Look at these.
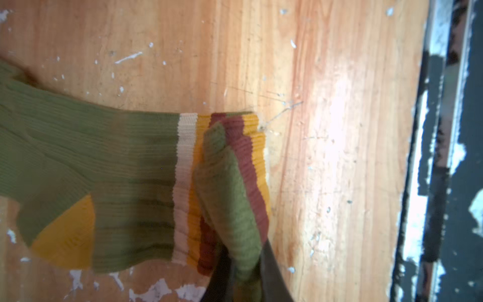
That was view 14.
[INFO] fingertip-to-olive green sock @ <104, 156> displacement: 0.094 m to the left / 0.030 m up / 0.039 m forward
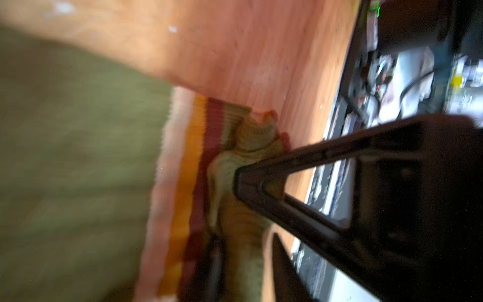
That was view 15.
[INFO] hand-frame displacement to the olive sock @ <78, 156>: 0.059 m to the left / 0.057 m up / 0.008 m back
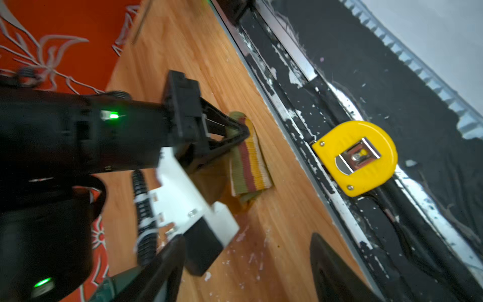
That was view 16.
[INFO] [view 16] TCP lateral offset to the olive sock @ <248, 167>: 0.006 m to the right
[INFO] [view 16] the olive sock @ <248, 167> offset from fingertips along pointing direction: 0.100 m
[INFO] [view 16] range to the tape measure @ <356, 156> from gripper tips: 0.117 m
